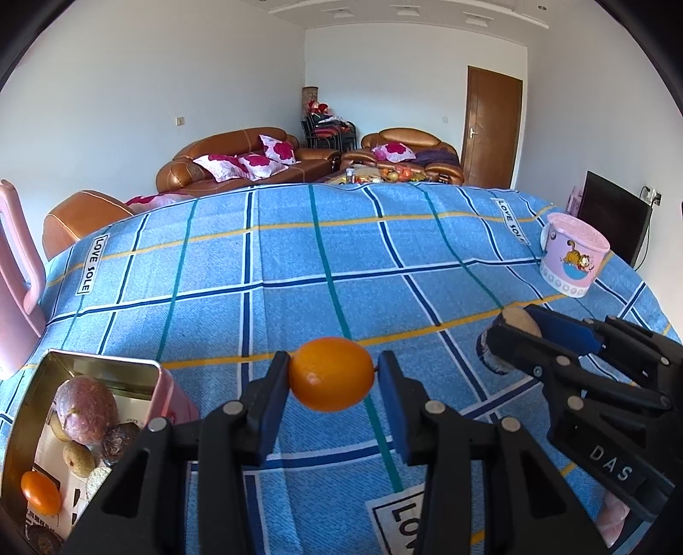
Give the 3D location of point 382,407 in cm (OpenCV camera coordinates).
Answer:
(3.1, 7.3, 15.1)

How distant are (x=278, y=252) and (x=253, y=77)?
3551mm

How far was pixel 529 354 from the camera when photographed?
93mm

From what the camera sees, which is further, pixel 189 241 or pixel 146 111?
pixel 146 111

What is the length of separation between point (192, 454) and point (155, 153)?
2.628 meters

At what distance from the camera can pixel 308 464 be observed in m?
0.120

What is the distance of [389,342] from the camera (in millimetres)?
192

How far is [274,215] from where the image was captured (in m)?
0.288

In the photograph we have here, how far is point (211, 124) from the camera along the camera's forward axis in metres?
2.160

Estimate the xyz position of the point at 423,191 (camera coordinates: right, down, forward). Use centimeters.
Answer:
(12.3, -13.8, 32.6)

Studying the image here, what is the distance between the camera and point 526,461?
4.8 centimetres

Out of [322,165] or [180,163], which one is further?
[322,165]

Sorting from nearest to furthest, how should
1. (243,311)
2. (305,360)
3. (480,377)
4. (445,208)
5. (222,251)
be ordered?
(305,360), (480,377), (243,311), (222,251), (445,208)

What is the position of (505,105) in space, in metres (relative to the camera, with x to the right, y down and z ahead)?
(2.541, -2.776, 2.486)

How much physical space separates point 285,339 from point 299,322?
19mm

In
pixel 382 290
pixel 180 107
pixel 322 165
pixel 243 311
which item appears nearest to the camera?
pixel 243 311

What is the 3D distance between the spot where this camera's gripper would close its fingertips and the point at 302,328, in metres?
0.075

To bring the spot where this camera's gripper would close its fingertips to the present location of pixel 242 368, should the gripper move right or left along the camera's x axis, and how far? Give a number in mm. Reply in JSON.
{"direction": "left", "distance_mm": 64}

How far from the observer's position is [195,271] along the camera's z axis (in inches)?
9.46

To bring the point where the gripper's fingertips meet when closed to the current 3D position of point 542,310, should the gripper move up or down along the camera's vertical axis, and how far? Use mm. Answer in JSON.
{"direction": "up", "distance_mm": 24}

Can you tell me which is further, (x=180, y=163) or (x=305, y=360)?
(x=180, y=163)

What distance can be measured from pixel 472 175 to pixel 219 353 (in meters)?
4.295

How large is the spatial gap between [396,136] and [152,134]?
9.844 ft

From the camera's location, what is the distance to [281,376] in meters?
0.099

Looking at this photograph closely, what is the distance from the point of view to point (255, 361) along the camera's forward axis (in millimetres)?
176

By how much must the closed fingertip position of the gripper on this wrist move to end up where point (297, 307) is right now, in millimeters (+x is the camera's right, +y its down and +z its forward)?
(-31, -22, 88)

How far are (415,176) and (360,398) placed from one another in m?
2.142
